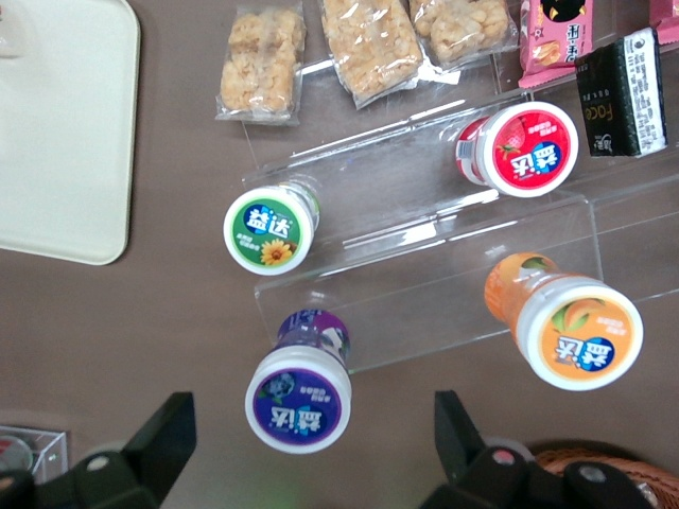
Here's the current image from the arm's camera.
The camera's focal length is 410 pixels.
Do you have the green gum in sight?

yes

Tell me the distance from the viewpoint to the surface at (195, 65). Use mm. Number only.

394

Depth reading at the blue-lidded bottle (mm)? Number only.

206

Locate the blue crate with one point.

can't see any blue crate

